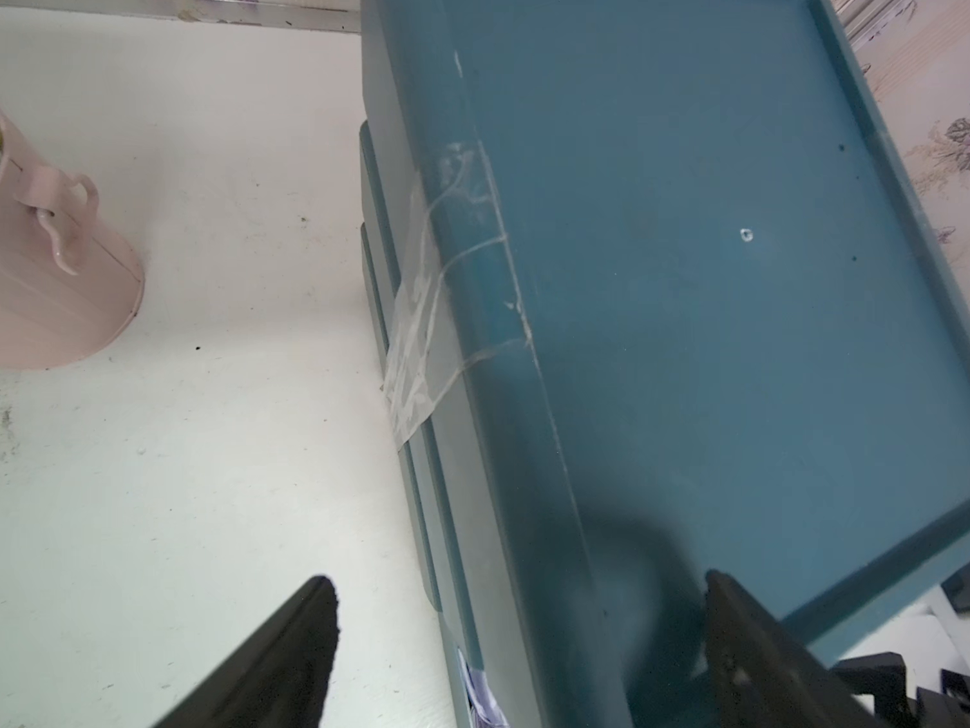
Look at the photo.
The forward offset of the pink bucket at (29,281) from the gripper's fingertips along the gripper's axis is 12cm.
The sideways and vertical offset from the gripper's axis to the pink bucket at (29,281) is 22cm left and 3cm up.
